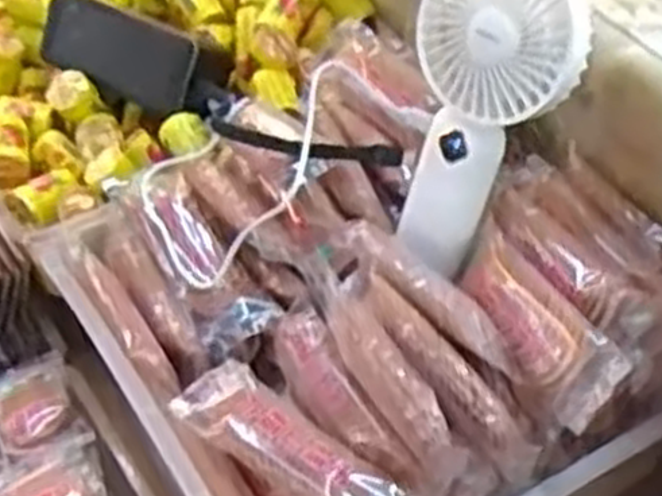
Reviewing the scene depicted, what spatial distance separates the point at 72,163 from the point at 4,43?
121mm

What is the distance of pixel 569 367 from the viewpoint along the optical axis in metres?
0.49

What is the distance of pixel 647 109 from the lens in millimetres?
536

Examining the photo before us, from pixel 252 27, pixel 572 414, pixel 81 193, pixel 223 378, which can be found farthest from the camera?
pixel 252 27

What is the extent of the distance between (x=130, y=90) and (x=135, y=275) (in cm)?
16.5

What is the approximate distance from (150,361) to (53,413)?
10.1 cm

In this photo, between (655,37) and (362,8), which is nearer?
(655,37)

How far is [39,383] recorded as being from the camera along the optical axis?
643 mm

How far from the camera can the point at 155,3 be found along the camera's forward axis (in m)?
0.77

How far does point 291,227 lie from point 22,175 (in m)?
0.19

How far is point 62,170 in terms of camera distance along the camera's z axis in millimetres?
688

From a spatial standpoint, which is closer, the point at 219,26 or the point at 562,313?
the point at 562,313

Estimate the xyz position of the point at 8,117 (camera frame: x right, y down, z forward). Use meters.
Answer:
(-0.210, -0.084, 0.695)

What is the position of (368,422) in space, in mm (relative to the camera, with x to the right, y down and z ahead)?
(19, 87, 515)

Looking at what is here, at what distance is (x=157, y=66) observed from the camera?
0.70 metres

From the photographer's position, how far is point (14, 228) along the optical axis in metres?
0.63

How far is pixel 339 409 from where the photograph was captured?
526mm

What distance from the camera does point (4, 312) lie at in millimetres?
700

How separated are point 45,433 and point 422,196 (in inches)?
10.23

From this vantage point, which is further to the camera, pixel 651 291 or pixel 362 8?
pixel 362 8

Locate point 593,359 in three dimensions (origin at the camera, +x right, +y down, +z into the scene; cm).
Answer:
(12.3, 5.2, 48.6)

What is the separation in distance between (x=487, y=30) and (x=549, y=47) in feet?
0.11

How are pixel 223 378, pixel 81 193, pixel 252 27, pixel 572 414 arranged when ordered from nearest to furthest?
pixel 572 414
pixel 223 378
pixel 81 193
pixel 252 27
